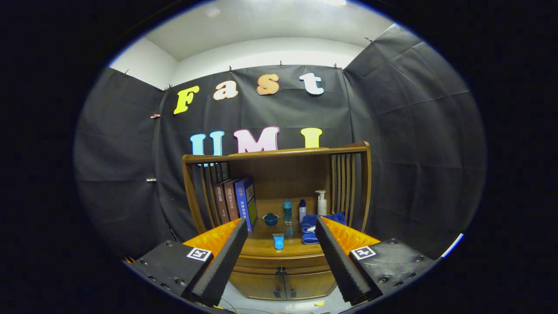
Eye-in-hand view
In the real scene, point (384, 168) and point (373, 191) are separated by 236 millimetres, point to point.
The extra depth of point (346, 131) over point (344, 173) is 549 millimetres.
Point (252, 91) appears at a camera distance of 1073 millimetres.
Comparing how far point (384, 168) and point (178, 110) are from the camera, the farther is point (178, 110).
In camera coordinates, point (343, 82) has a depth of 1120 millimetres.
